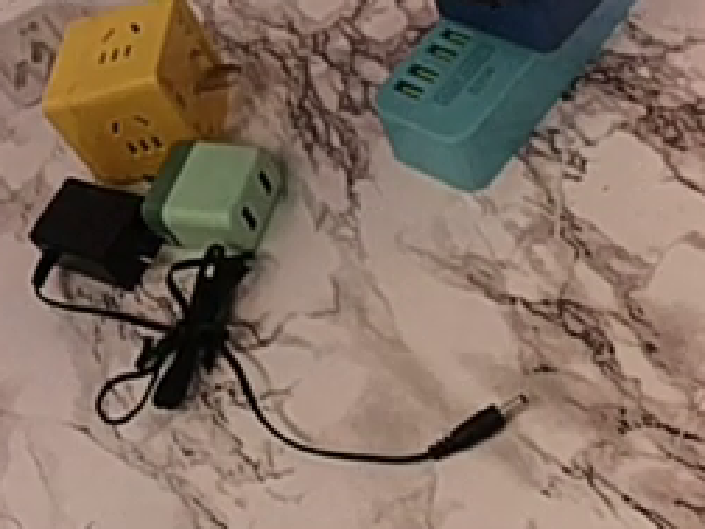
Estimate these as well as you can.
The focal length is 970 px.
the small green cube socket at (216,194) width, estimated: 2.1in.
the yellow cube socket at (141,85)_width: 3.1in.
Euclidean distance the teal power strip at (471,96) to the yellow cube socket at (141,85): 5.3in.
